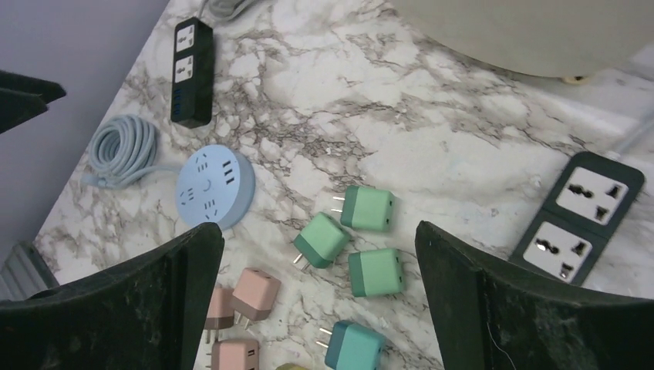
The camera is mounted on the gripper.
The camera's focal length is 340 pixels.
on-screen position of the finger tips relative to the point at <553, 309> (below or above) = above
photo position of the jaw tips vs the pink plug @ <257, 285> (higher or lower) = higher
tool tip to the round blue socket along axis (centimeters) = 17.7
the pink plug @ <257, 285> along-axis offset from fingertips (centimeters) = 6.7
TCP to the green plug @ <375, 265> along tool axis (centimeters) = 6.1
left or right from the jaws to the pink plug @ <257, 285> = left
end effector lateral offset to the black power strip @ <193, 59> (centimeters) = left: 18.6
